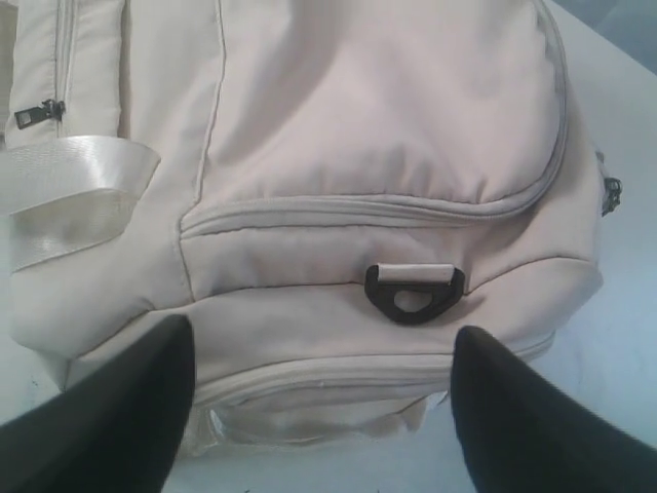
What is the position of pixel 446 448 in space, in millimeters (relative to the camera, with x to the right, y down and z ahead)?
(87, 164, 374)

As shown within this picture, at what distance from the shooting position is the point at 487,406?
102 millimetres

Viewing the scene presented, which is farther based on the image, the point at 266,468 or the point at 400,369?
the point at 266,468

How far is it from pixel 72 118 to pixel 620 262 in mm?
474

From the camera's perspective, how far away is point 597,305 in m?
0.451

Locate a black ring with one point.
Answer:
(413, 292)

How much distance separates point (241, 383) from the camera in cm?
23.8

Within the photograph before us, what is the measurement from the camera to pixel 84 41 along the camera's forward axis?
1.160 feet

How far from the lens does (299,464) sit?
34.6cm

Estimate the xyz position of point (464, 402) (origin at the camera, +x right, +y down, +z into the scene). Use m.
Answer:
(0.031, 0.040, 0.113)

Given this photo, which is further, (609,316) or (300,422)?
(609,316)

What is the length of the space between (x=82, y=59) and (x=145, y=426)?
1.074 ft

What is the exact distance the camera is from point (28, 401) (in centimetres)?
32.2

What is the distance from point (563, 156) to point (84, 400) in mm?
269

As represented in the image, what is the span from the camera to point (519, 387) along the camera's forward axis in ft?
0.295

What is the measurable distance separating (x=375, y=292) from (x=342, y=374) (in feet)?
0.142

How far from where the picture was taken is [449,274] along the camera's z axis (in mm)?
255

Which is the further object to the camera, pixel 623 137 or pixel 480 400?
pixel 623 137
